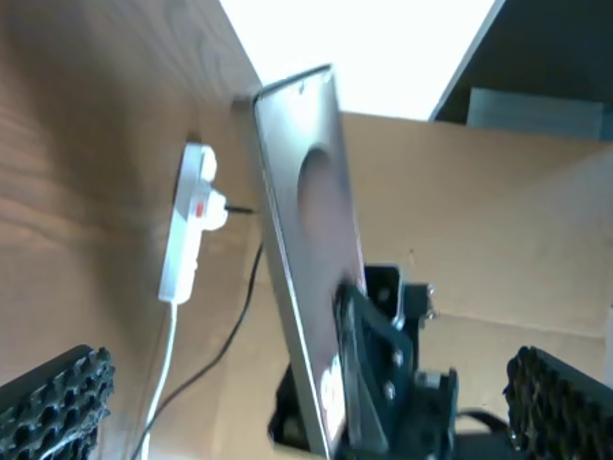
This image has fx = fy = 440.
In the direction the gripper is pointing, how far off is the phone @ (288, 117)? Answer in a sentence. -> The along-axis distance from the fingertips to the phone @ (288, 117) works out to 8.9cm.
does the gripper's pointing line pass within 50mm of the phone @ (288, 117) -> Yep.
